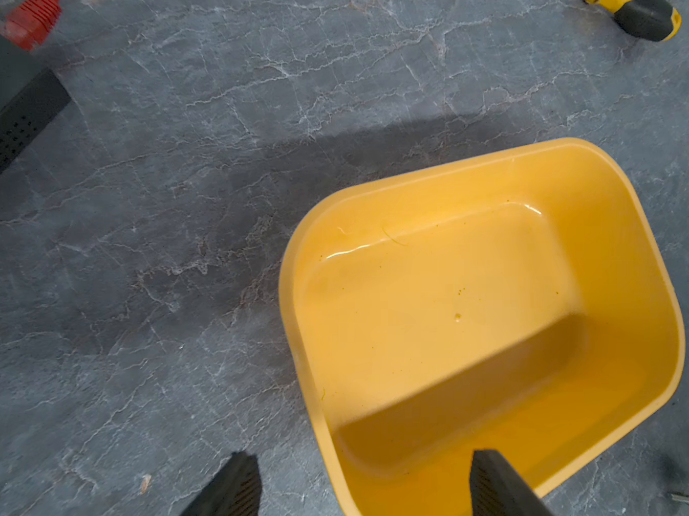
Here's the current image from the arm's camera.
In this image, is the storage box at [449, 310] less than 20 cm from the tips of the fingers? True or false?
true
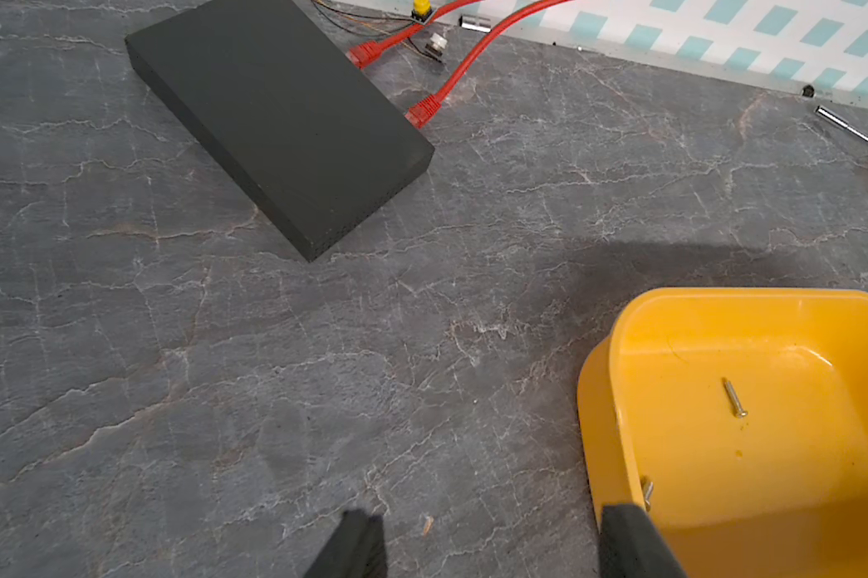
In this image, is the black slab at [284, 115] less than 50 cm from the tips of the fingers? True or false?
true
